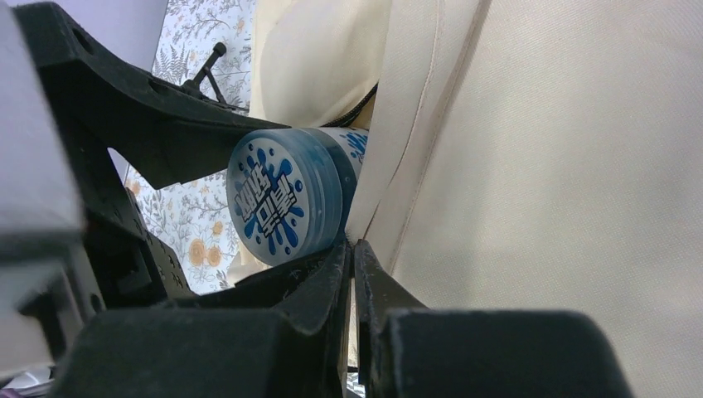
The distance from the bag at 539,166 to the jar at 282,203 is 4.8 inches.
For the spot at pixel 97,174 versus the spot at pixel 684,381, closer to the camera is the spot at pixel 97,174.
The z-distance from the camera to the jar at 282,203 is 6.2 inches.
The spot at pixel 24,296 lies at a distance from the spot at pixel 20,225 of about 0.6 inches.
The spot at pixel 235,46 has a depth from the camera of 20.7 inches.
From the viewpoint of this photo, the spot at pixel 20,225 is 3.2 inches away.
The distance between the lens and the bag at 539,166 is 6.6 inches.
